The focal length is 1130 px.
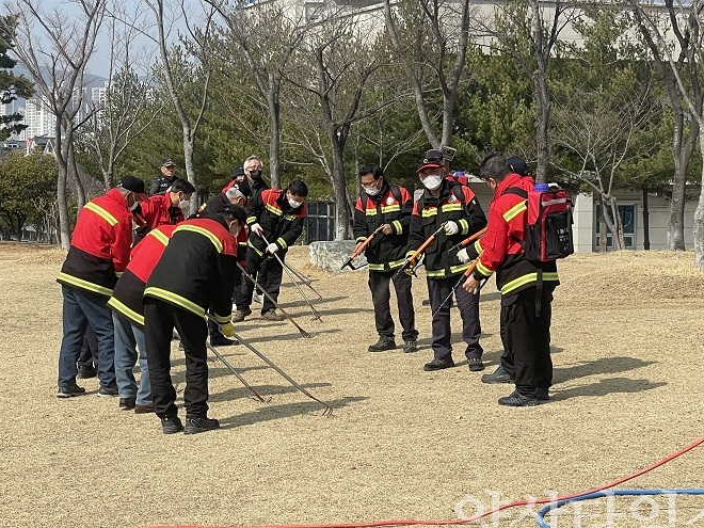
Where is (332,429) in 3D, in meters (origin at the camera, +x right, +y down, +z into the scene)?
(-0.14, 1.14, 7.81)

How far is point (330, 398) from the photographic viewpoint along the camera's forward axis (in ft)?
29.5

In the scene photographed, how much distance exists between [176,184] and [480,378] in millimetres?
3413

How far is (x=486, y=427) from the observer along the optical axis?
773 centimetres

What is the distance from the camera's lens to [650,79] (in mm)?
34604

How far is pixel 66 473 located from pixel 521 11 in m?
29.2

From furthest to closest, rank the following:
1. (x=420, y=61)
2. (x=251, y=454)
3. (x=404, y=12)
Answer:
(x=404, y=12)
(x=420, y=61)
(x=251, y=454)

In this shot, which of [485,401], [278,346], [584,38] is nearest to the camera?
[485,401]

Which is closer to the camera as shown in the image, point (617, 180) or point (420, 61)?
point (420, 61)

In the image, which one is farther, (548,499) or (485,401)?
(485,401)

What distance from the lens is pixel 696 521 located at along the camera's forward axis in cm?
543

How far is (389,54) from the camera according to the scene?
2849 centimetres

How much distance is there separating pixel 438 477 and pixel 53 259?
21608 mm

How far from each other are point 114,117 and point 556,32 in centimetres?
2482

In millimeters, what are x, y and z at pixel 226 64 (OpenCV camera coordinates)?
(-4066, -6471, 36542)

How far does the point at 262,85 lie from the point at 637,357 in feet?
61.4

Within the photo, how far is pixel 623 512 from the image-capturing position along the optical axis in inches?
221

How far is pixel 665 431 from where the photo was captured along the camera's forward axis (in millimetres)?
7496

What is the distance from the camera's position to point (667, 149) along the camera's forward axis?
35345 millimetres

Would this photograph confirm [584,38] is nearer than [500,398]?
No

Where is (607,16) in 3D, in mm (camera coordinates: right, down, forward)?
(8025, -7775, 35485)

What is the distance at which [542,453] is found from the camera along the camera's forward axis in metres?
6.93

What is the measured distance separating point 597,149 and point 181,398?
26867mm
